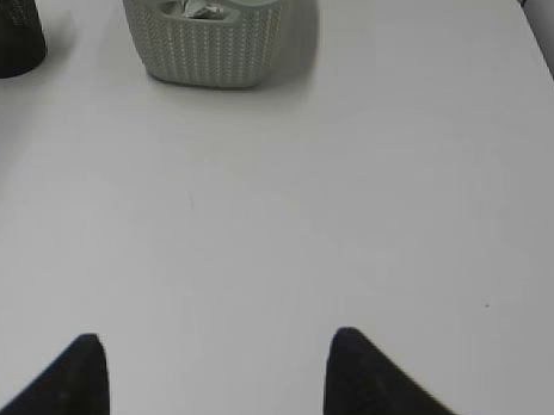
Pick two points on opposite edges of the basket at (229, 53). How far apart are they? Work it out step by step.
Physical size ≈ 13.0 cm
Edge pixels: (133, 39), (283, 39)
Size in pixels = 283 - 133 = 150 px
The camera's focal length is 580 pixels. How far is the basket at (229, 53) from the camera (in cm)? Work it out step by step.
Distance = focal length × physical size / size in pixels = 580 × 13.0 / 150 = 50.3 cm
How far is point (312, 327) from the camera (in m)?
0.375
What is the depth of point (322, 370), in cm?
35.6
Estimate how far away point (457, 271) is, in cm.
40.4
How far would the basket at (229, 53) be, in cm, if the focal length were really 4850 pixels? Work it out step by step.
Distance = focal length × physical size / size in pixels = 4850 × 13.0 / 150 = 420.3 cm
